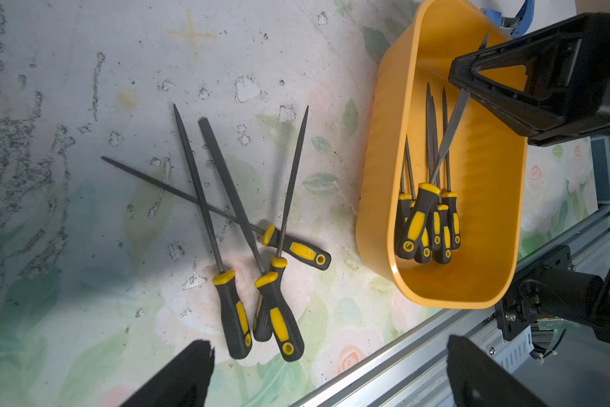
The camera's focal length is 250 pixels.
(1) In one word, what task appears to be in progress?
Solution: Sorting
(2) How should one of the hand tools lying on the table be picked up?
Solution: Grasp it firmly by its handle.
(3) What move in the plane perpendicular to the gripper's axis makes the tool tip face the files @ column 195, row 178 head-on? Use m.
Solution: left by 0.095 m, up by 0.020 m
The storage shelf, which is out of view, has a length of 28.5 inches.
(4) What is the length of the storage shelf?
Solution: The storage shelf is 28.5 inches long.
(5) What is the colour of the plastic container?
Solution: The plastic container is yellow-orange.
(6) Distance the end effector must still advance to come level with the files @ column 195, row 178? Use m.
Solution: about 0.099 m
